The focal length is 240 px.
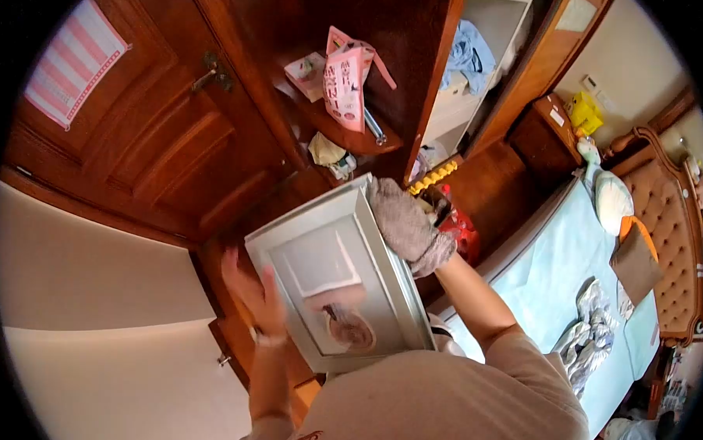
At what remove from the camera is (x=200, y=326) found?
1118 mm

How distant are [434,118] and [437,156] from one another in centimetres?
57.8

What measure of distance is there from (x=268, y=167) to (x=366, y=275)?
1186 millimetres

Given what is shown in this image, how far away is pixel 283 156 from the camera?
1316 millimetres

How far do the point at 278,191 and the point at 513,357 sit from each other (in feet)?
5.354

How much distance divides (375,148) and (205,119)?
0.691 metres

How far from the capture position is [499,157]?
1.601 m

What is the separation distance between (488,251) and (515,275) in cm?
36.2

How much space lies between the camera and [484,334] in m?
0.286

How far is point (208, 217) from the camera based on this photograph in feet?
4.524

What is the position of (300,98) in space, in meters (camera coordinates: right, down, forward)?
(-0.197, -0.467, 0.818)

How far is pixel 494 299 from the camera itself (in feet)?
0.939

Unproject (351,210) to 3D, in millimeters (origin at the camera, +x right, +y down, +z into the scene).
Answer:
(-1, -13, 334)

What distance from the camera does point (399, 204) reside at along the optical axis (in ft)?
0.957

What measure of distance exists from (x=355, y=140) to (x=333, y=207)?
0.470m

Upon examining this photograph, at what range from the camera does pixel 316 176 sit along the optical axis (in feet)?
5.456

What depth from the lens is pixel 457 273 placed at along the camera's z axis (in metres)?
0.281

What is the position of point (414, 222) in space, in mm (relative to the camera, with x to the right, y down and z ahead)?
(78, 3, 288)
